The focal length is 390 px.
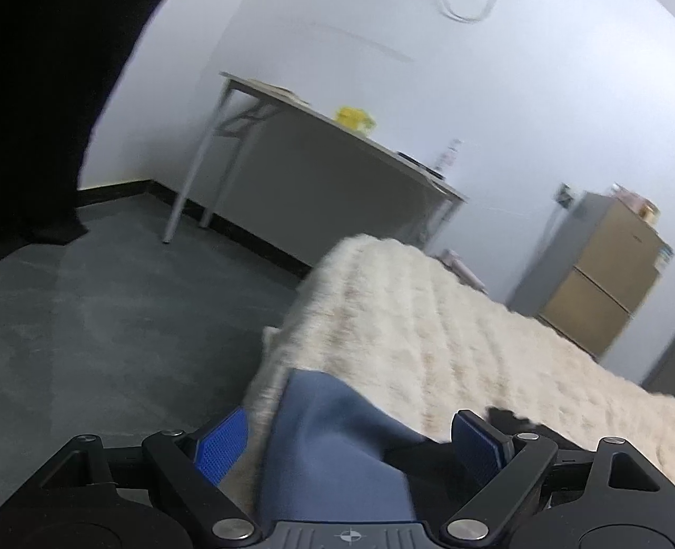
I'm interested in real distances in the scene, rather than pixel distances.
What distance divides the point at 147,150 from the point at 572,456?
2050mm

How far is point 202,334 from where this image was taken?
1188mm

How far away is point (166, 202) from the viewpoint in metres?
1.963

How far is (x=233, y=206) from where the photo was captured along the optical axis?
6.227 feet

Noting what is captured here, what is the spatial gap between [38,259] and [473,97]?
184.7 centimetres

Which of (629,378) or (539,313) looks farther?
(629,378)

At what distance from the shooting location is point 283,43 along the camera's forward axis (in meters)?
1.670

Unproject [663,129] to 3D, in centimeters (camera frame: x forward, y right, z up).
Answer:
(144.9, 168.6, 83.9)

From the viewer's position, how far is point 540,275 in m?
1.603

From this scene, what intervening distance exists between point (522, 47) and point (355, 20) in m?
0.792

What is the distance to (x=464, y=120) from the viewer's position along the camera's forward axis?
1646 millimetres

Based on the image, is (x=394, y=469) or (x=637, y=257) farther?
(x=637, y=257)

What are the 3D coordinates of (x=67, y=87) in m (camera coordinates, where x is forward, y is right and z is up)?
(0.890, -0.806, 0.593)

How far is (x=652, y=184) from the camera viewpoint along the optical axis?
60.56 inches

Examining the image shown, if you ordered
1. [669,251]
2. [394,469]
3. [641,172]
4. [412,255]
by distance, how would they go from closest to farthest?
[394,469] < [412,255] < [669,251] < [641,172]

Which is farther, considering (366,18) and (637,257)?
(366,18)

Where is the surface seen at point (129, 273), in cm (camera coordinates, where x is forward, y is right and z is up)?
(126.5, -73.5, 2.1)

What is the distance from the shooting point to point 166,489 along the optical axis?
0.071m

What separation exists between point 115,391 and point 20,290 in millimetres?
460

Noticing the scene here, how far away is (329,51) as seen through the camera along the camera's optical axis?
1.653 metres

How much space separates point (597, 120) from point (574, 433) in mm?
1690

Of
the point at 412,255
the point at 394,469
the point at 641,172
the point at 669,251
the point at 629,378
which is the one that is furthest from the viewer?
the point at 629,378
